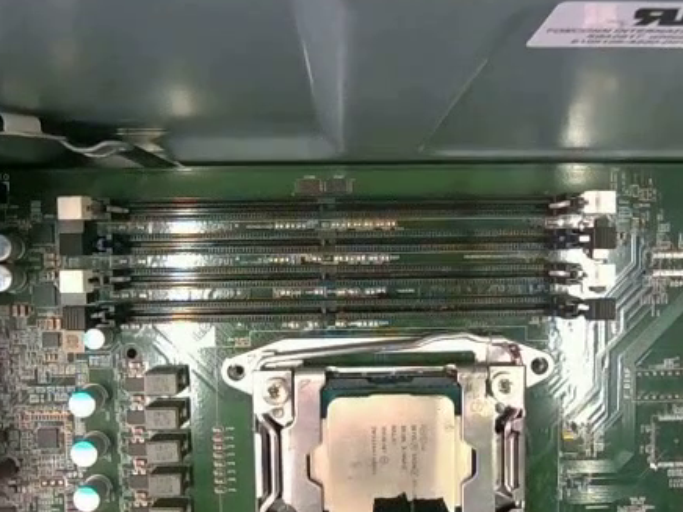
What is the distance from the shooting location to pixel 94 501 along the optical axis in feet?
0.61

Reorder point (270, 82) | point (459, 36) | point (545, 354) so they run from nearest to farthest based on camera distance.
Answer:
point (459, 36) → point (270, 82) → point (545, 354)

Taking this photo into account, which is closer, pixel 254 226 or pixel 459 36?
pixel 459 36

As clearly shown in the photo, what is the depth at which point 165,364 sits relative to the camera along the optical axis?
7.65 inches

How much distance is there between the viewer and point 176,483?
187 millimetres

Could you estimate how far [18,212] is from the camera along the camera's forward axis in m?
0.20

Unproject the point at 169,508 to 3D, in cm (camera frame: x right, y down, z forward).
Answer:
(-5.2, 7.7, 18.8)

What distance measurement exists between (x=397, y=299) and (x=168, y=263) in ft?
0.23

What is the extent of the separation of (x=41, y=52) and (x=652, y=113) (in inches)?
4.71

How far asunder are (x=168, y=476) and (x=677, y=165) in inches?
7.33

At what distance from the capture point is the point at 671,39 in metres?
0.09

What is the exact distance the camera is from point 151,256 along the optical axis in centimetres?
19.1

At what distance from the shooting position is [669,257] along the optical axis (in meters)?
0.19

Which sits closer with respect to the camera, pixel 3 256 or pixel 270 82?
pixel 270 82

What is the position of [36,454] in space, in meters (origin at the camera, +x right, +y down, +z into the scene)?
(-0.096, 0.063, 0.195)

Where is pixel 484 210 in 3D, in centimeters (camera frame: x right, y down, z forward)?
(4.4, -1.4, 19.1)

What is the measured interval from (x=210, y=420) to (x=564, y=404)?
0.11 meters

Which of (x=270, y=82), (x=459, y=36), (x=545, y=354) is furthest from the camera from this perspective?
(x=545, y=354)

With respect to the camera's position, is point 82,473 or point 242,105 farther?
point 82,473

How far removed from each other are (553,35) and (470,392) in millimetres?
125

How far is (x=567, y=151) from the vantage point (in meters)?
0.18

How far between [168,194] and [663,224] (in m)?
0.16

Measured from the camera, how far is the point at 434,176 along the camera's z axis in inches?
7.55
